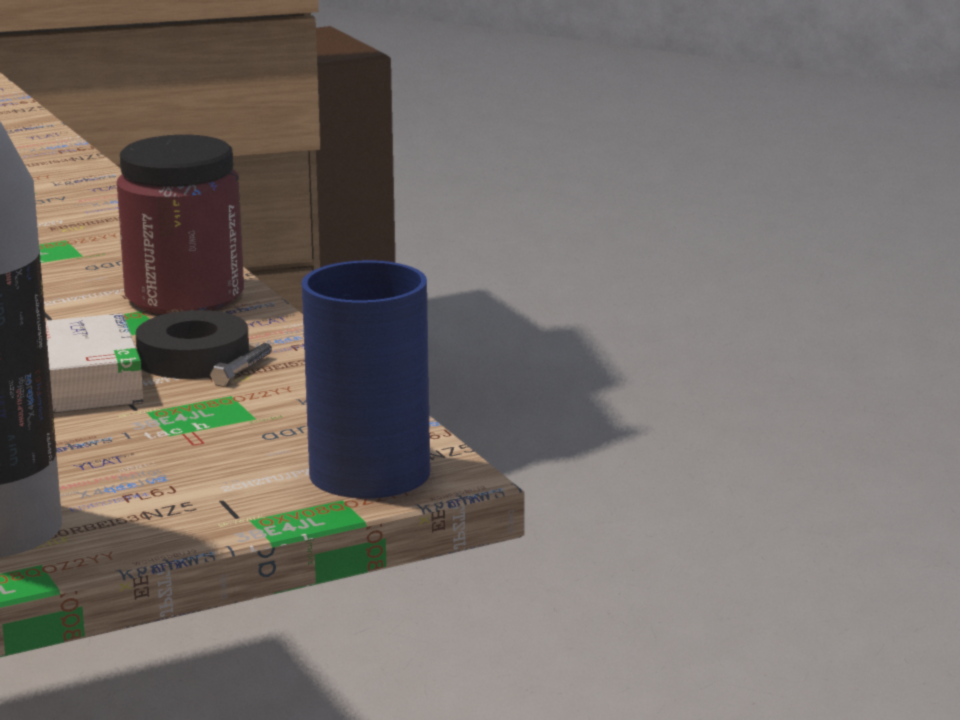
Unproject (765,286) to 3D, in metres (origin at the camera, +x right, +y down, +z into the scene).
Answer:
(0.448, -0.115, 3.565)

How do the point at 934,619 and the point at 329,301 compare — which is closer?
the point at 329,301

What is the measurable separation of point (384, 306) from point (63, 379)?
0.804ft

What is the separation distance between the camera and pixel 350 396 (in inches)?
47.08

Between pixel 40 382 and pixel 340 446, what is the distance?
16.4 centimetres

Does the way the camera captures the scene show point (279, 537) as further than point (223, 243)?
No

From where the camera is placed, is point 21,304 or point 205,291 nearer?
point 21,304

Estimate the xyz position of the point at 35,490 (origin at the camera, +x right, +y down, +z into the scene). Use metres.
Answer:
(-0.226, 0.066, 1.155)

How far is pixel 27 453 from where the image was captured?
1.145 m

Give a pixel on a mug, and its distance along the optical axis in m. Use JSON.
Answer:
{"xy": [367, 378], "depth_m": 1.191}

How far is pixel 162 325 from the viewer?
1.411 m

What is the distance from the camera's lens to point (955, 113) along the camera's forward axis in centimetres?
450.2

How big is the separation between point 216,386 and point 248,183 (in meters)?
1.282

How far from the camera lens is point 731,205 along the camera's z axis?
3.955 m

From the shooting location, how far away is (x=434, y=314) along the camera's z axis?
11.349ft

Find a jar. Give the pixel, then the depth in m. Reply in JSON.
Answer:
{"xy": [180, 224], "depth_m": 1.454}

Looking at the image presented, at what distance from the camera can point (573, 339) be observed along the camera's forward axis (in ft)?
11.009

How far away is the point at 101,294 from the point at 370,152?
1458mm

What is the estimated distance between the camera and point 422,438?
1224 mm
